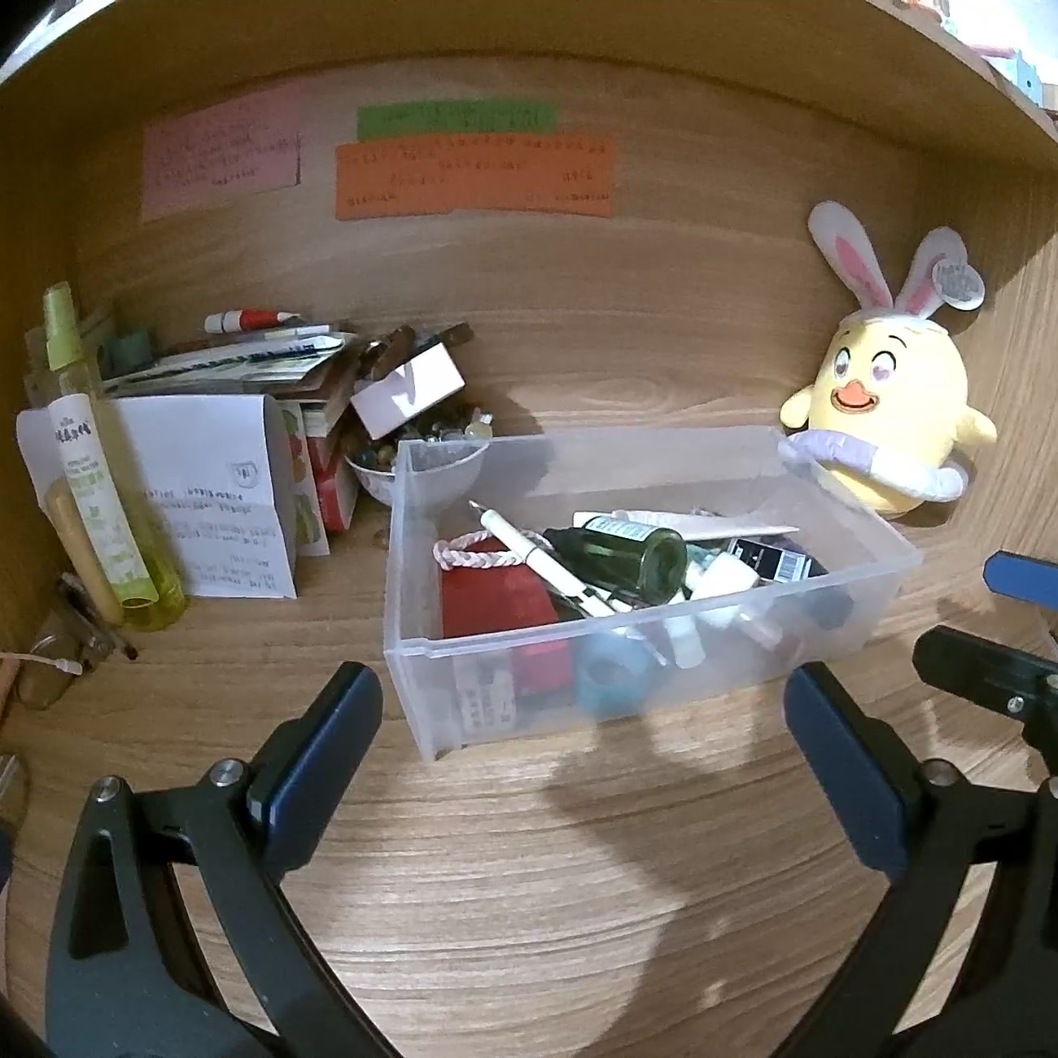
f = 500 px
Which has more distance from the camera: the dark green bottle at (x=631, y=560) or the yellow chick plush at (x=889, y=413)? the yellow chick plush
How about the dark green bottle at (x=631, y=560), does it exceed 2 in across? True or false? false
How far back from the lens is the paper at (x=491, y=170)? 290 mm
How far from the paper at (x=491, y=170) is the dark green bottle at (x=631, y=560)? 291 mm
